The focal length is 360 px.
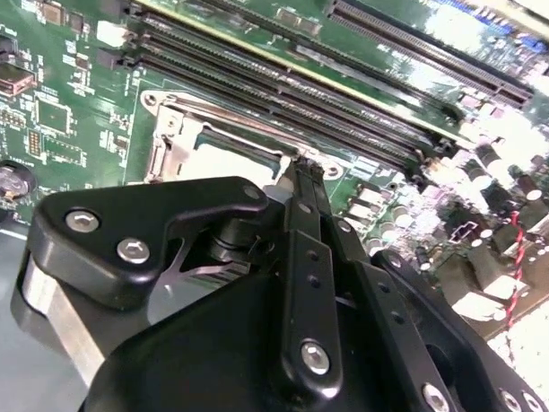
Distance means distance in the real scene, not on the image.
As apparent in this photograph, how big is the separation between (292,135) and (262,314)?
10.8 centimetres

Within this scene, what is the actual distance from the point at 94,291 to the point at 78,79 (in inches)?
5.15

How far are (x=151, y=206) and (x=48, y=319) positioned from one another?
3.3 cm

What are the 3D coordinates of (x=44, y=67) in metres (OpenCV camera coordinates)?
(-0.105, -0.063, 0.160)

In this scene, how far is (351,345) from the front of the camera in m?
0.080

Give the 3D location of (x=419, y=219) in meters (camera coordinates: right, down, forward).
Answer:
(0.080, 0.007, 0.194)

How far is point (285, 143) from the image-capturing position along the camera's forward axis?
6.75 inches

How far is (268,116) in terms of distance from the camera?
0.162 m

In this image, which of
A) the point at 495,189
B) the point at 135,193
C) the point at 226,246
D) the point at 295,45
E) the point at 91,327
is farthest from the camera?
the point at 495,189

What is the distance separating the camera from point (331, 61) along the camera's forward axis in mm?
134

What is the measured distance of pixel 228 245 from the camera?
0.359 feet

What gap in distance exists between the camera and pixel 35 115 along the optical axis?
6.92 inches

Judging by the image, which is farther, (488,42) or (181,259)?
(488,42)

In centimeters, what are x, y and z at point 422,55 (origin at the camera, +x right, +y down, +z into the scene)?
(5.7, -5.8, 13.6)

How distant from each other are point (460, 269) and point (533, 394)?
122 millimetres

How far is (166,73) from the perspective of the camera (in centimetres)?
15.2

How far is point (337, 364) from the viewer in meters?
0.064

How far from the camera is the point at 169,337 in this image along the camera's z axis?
6.2 centimetres

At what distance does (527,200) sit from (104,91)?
8.46 inches

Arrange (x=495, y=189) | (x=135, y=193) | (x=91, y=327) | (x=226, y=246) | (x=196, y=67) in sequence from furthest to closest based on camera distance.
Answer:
(x=495, y=189) → (x=196, y=67) → (x=226, y=246) → (x=135, y=193) → (x=91, y=327)

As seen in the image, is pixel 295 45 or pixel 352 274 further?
pixel 295 45

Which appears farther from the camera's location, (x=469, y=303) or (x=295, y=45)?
(x=469, y=303)
